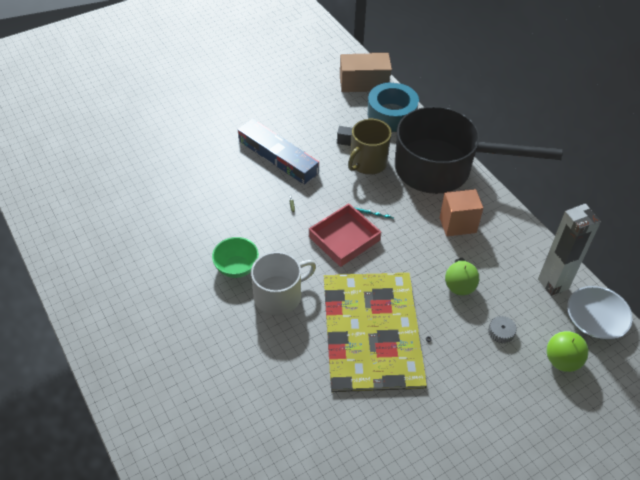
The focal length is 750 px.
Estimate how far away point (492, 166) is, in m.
2.94
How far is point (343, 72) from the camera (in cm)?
173.9
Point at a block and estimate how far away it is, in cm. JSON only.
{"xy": [364, 71], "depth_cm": 174.1}
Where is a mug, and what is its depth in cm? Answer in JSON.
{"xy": [369, 154], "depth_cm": 157.0}
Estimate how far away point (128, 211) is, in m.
1.54
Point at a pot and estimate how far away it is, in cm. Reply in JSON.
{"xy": [444, 144], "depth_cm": 167.3}
